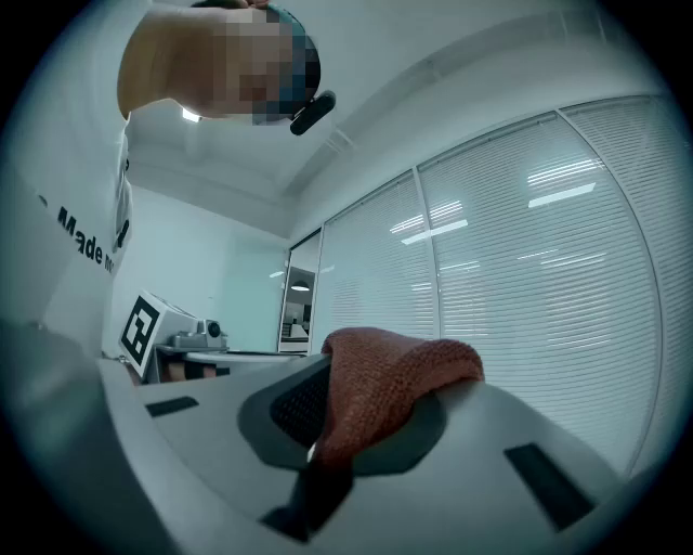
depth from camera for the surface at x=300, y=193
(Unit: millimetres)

2279 millimetres

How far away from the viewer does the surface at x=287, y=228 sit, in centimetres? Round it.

222 centimetres

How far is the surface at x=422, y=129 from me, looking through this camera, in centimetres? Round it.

99 centimetres

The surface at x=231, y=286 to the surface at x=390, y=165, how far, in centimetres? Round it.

203 centimetres

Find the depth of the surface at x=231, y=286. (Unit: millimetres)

1655 millimetres

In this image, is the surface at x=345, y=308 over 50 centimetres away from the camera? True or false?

true

